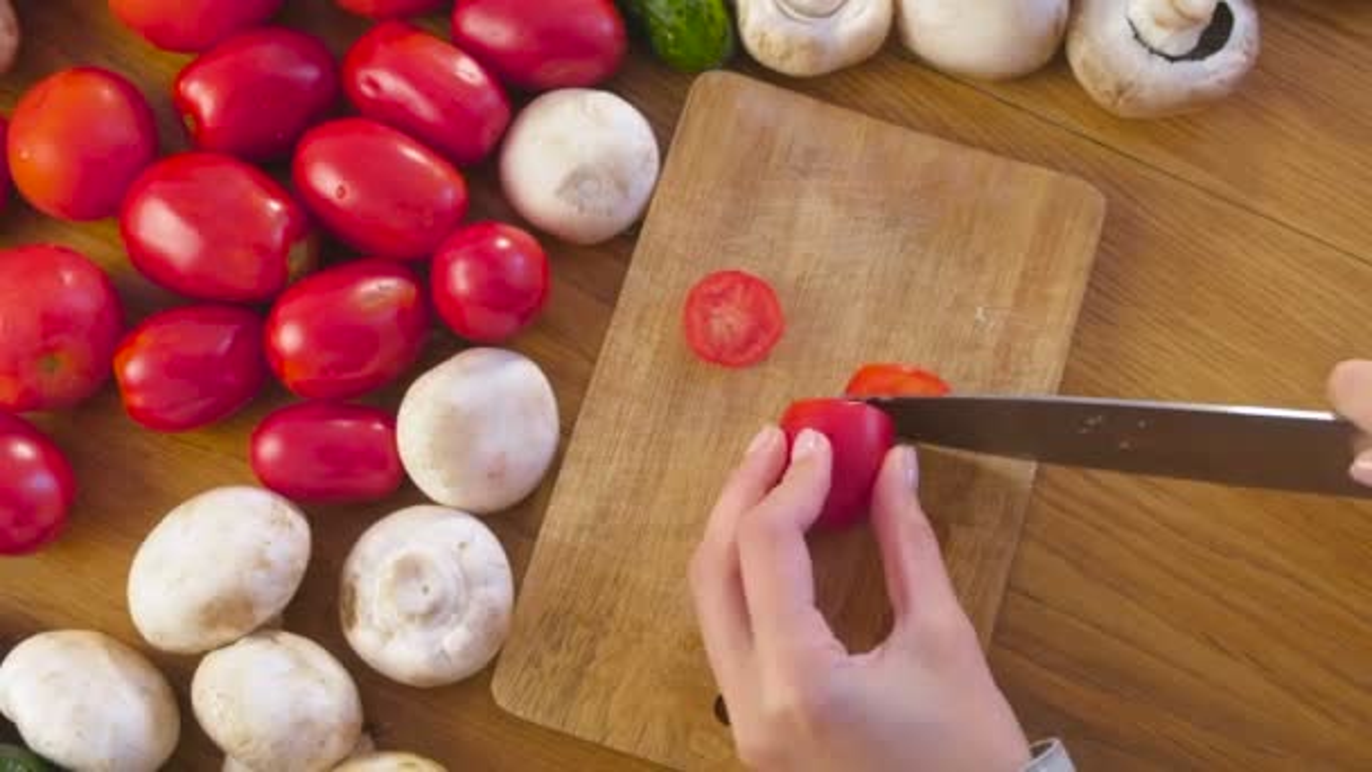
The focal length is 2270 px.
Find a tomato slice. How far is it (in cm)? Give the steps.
Location: (894, 382)
Edges: (849, 382), (951, 389)
Size in pixels = √((951 − 849)² + (389 − 382)²) = 102 px
Actual size ≈ 3.3 cm
Distance = focal length × actual size / size in pixels = 2270 × 3.3 / 102 = 73.4 cm
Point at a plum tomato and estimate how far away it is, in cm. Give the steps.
Location: (380, 188)
Edges: (296, 147), (456, 226)
Size in pixels = √((456 − 296)² + (226 − 147)²) = 178 px
Actual size ≈ 5.8 cm
Distance = focal length × actual size / size in pixels = 2270 × 5.8 / 178 = 74.0 cm
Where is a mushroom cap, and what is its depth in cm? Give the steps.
Location: (217, 569)
Edges: (136, 626), (298, 511)
Size in pixels = √((298 − 136)² + (626 − 511)²) = 199 px
Actual size ≈ 6.4 cm
Distance = focal length × actual size / size in pixels = 2270 × 6.4 / 199 = 73.0 cm
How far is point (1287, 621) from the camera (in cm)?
75.6
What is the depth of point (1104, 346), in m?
0.773
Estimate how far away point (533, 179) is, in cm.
75.9
